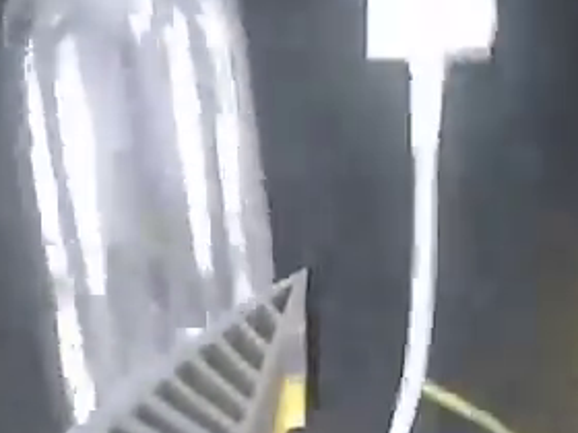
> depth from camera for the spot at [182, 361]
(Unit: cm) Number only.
11.5
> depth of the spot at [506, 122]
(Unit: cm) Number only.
19.1
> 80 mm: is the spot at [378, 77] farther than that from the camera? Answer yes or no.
yes
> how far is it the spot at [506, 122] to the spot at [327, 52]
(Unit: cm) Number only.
4.1
